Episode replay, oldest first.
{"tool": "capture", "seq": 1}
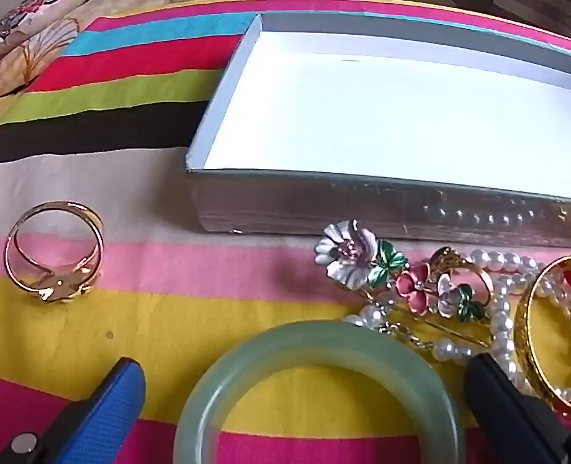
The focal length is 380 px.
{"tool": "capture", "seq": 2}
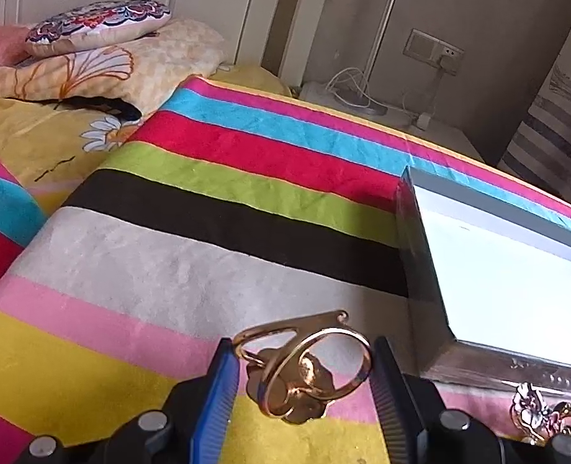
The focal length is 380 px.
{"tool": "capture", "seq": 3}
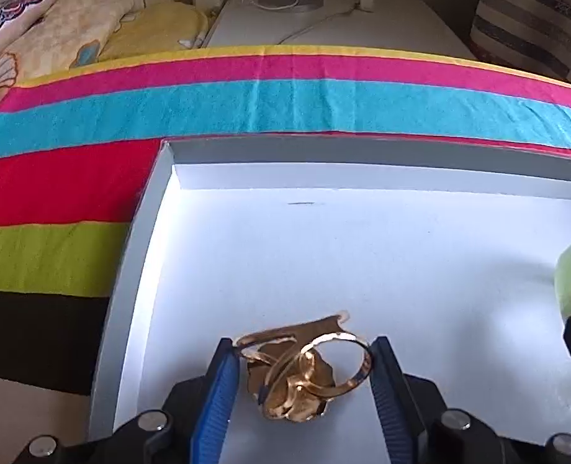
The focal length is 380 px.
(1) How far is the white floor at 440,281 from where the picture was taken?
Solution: 15.4 cm
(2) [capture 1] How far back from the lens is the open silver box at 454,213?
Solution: 12.5 cm
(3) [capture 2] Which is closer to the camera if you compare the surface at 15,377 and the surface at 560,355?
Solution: the surface at 15,377
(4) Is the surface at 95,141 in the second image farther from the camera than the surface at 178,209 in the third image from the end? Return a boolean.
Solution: true
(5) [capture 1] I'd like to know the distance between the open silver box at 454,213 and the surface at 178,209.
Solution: 11.1 cm
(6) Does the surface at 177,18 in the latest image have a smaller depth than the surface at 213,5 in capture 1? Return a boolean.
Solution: false
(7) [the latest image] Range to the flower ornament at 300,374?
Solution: 11.4 cm
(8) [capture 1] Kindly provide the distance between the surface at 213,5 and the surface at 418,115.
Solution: 27.8 cm
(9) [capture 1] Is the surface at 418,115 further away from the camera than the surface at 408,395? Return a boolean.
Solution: true
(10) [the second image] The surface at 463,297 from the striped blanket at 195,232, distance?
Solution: 16.9 cm
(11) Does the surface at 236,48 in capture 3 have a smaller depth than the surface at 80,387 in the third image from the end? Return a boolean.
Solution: false
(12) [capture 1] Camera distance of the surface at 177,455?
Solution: 8.4 cm
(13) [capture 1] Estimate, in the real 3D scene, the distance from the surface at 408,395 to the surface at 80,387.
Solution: 10.7 cm
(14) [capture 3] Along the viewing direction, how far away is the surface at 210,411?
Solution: 8.3 cm
